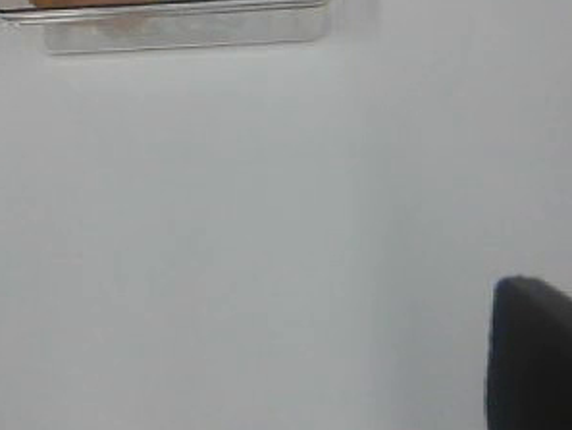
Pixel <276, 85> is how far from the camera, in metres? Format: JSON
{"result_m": 0.384}
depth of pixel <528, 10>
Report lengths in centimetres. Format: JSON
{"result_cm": 38.6}
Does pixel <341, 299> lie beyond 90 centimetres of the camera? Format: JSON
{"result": false}
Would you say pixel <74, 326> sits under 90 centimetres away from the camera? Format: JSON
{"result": true}
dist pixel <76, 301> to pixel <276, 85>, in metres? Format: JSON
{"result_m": 0.116}
